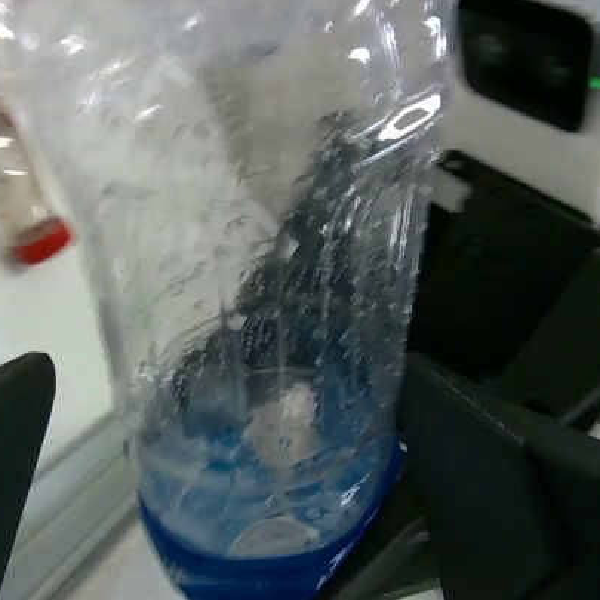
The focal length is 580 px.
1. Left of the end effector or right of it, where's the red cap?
left
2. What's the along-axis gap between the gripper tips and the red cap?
0.195 m
